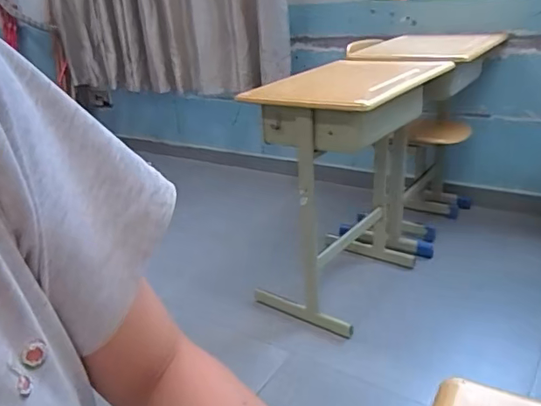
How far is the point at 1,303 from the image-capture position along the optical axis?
8.17 inches

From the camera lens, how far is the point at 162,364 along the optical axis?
12.15 inches

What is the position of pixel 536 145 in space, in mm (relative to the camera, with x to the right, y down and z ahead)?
(1055, -228, 2107)

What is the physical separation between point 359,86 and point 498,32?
2.217ft

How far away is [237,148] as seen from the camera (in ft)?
9.555

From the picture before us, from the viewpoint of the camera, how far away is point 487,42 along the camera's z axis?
73.83 inches

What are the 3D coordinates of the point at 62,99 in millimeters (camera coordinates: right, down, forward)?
(-106, -53, 253)

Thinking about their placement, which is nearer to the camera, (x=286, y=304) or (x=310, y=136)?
(x=310, y=136)

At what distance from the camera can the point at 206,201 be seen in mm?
2545

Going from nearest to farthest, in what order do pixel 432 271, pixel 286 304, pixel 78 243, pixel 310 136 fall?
pixel 78 243 < pixel 310 136 < pixel 286 304 < pixel 432 271

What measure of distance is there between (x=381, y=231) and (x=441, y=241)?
23.1 cm

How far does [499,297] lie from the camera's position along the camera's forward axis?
1.782 meters

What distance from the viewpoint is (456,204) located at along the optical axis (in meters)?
2.368

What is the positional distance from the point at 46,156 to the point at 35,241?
41 millimetres

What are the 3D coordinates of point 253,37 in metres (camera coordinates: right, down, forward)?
(-0.083, -0.775, 2.386)

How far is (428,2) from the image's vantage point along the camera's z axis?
2.096 metres

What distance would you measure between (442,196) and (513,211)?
1.035 ft

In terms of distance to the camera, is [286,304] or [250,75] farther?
[250,75]

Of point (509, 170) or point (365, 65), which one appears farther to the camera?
point (509, 170)

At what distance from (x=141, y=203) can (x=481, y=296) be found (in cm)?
175.2

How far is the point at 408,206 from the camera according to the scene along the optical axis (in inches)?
94.87

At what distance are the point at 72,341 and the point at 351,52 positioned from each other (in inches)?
71.67

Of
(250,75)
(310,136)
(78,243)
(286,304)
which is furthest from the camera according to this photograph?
(250,75)
